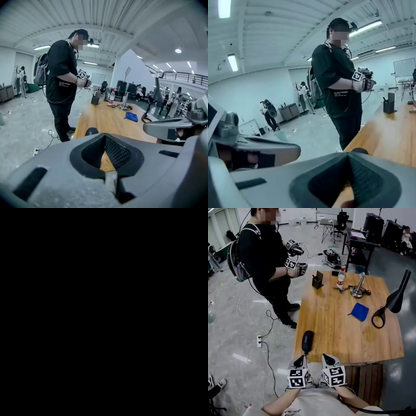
Q: Compare the depth of pixel <305, 126> and pixel <295, 103>. Which is farther? Reply in plain English.
A: From the camera's viewpoint, the farther of pixel <305, 126> and pixel <295, 103> is pixel <295, 103>.
Q: i need the depth for pixel <363, 95>
[feet] Reply in plain English.
A: Pixel <363, 95> appears at a camera distance of 11.4 feet.
Q: What's the depth to pixel <267, 70>? [feet] Reply in plain English.
A: Pixel <267, 70> appears at a camera distance of 15.0 feet.
Q: I'm wondering how far pixel <267, 70> is from pixel <298, 137>. [feet] Reply in plain English.
A: Pixel <267, 70> lies at a distance from pixel <298, 137> of about 12.2 feet.
Q: What's the camera depth reading for pixel <271, 75>? [feet] Reply in plain English.
A: Pixel <271, 75> lies at roughly 15.2 feet from the camera.
Q: Of pixel <298, 137> and pixel <360, 176>, which one is farther from the camera? Reply in plain English.
A: Comparing pixel <298, 137> and pixel <360, 176>, the more distant object is pixel <298, 137>.
Q: Pixel <360, 176> to pixel <305, 126>, how far? [feet] Reply in plain English.
A: The distance of pixel <360, 176> from pixel <305, 126> is about 11.0 feet.
Q: From pixel <363, 95>, how far is pixel <271, 75>? [feet] Reply in plain English.
A: The direct distance between pixel <363, 95> and pixel <271, 75> works out to 14.5 feet.
